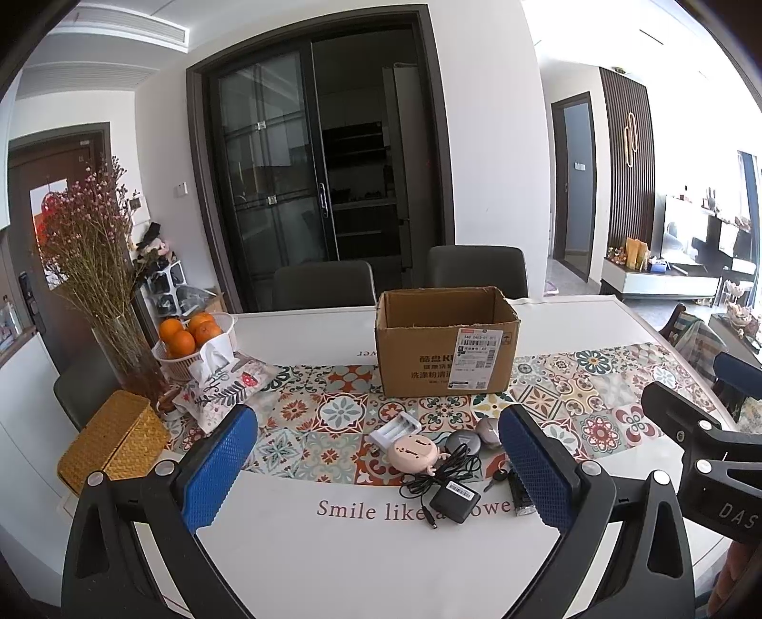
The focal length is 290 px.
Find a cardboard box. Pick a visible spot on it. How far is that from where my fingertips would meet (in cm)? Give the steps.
Where the fingertips would meet: at (377, 400), depth ~ 13.1 cm
Cardboard box: at (482, 332), depth ~ 44.0 cm
Ahead = object depth - fingertip depth = 44.0 - 13.1 = 30.9 cm
Right of the fingertips ~ 16.5 cm
Down from the fingertips ~ -2.2 cm
Straight-line distance = sqrt(ahead**2 + right**2 + down**2) = sqrt(30.9**2 + 16.5**2 + (-2.2)**2) = 35.1 cm
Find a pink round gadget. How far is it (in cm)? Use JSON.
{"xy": [414, 454], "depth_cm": 37.6}
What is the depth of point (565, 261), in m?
3.255
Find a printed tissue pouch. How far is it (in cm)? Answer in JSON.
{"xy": [234, 383], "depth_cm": 53.0}
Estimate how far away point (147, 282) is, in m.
1.626
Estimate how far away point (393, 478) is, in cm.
38.4
